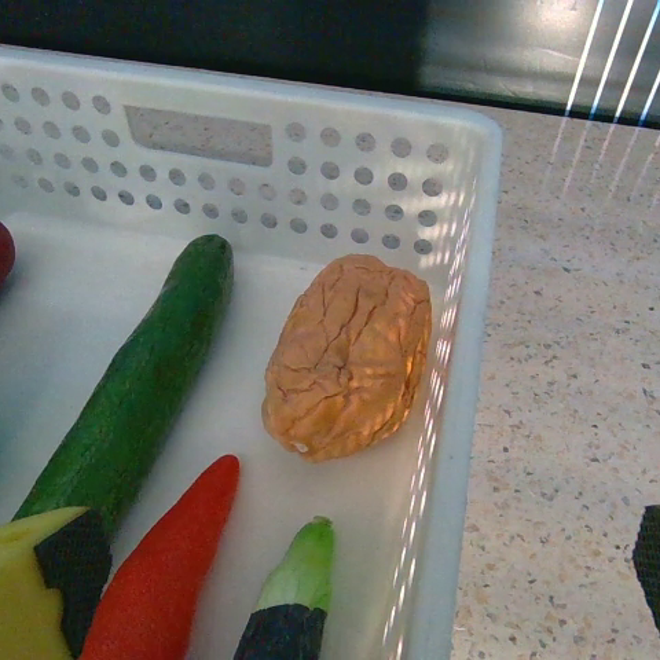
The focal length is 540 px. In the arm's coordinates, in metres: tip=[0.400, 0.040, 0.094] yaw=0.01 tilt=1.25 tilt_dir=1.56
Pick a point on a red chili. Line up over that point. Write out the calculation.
Red chili: at (142, 622)
Going straight down, the gripper lands: below the image
Gap right in the image ≈ -0.055 m
Gap up in the image ≈ 0.004 m
Image right, in the arm's axes = (cos(yaw), sin(yaw)) = (cos(0.01), sin(0.01)) = (1.000, 0.010)
Image up, in the arm's axes = (-sin(yaw), cos(yaw)) = (-0.010, 1.000)
Move = gap right × image right + gap up × image up = -0.055 × (1.000, 0.010) + 0.004 × (-0.010, 1.000) = (-0.055, 0.003) m
New position = tip + move = (0.400, 0.040) + (-0.055, 0.003) = (0.345, 0.043) m
Length of the move = √((-0.055)² + 0.003²) = 0.055 m
Lined up to begin with (within 0.02 m)? 0.055 ≥ 0.02, so no
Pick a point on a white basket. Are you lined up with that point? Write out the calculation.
White basket: at (102, 193)
Going straight down, the gripper lands: below the image
Gap right in the image ≈ -0.129 m
Gap up in the image ≈ 0.197 m
Image right, in the arm's axes = (cos(yaw), sin(yaw)) = (cos(0.01), sin(0.01)) = (1.000, 0.010)
Image up, in the arm's axes = (-sin(yaw), cos(yaw)) = (-0.010, 1.000)
Move = gap right × image right + gap up × image up = -0.129 × (1.000, 0.010) + 0.197 × (-0.010, 1.000) = (-0.131, 0.196) m
New position = tip + move = (0.400, 0.040) + (-0.131, 0.196) = (0.269, 0.236) m
Length of the move = √((-0.131)² + 0.196²) = 0.236 m
Lined up (within 0.02 m)? 0.236 ≥ 0.02, so no
